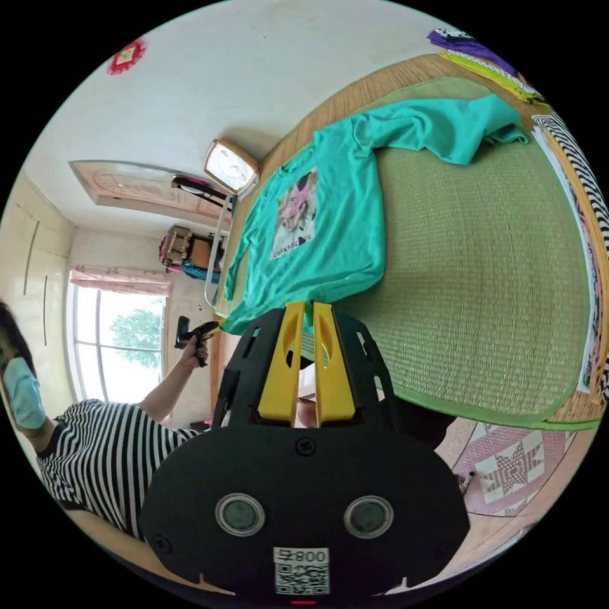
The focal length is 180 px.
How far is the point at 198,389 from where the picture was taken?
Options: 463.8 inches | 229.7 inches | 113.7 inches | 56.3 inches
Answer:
113.7 inches
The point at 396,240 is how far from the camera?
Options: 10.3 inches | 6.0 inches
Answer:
10.3 inches
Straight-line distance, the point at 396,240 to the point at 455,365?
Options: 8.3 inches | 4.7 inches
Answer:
8.3 inches
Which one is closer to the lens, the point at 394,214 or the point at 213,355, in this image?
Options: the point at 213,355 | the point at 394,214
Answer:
the point at 394,214
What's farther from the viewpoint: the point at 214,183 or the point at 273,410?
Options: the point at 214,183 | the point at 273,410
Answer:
the point at 214,183
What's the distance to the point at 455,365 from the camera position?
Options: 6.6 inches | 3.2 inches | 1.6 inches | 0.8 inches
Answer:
6.6 inches
